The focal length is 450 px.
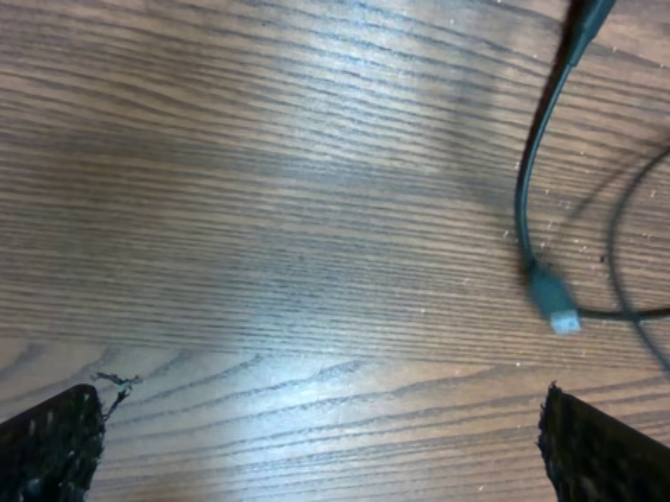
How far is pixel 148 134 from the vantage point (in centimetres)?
16.8

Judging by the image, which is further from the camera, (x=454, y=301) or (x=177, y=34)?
(x=454, y=301)

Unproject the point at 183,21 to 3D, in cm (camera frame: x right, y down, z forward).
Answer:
(-5.3, -8.1, 15.8)

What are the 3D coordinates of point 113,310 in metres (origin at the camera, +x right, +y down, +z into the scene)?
(-0.094, 0.025, 0.190)

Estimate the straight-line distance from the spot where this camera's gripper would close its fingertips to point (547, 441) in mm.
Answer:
47

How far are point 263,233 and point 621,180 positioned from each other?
16.3 cm

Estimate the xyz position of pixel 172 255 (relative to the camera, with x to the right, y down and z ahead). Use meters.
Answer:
(-0.067, 0.002, 0.185)

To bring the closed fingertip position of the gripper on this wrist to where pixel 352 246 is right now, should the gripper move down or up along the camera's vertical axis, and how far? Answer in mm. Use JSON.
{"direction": "up", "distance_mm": 36}

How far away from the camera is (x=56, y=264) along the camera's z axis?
0.588ft

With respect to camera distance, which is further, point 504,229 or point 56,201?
point 504,229

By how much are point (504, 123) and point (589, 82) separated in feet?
0.129

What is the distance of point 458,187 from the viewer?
19.5 cm

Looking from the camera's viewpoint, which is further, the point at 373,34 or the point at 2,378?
the point at 2,378

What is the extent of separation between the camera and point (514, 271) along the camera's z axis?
0.701 feet

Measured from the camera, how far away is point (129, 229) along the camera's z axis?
17.9 centimetres

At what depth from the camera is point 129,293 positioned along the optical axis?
0.616ft

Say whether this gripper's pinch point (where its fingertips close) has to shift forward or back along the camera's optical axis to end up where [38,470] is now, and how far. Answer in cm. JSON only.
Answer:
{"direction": "back", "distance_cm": 2.1}

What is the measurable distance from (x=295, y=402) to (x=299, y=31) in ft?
0.535

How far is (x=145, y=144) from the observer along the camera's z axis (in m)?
0.169

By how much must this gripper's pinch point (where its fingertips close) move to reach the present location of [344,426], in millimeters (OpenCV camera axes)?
(7, 55, 134)

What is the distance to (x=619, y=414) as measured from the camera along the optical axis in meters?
0.257

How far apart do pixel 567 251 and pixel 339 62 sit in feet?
0.448

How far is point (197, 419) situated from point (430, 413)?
11.7cm

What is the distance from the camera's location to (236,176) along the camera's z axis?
17.9 centimetres

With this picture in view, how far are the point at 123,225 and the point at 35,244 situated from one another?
3.5cm
